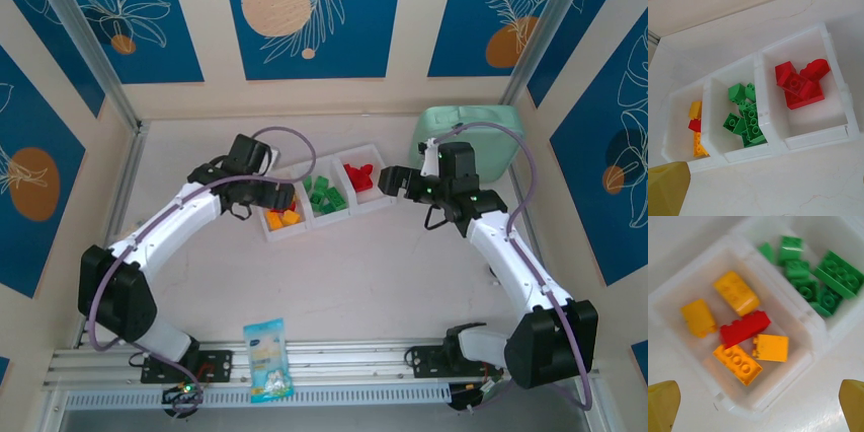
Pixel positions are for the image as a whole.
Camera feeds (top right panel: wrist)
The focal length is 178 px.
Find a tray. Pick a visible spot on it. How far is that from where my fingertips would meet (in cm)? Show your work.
Where the fingertips would meet: pixel (777, 171), depth ~ 9.4 cm
Tray: pixel (816, 137), depth ~ 25.4 cm
Ahead = object depth - fingertip depth = 25.4 - 9.4 = 16.0 cm
Right of the fingertips ~ 5.8 cm
Down from the fingertips ~ 0.9 cm
Straight-line distance = sqrt(ahead**2 + right**2 + down**2) = sqrt(16.0**2 + 5.8**2 + 0.9**2) = 17.0 cm
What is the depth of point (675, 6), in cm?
58.2
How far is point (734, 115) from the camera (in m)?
0.338
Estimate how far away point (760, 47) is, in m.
0.430
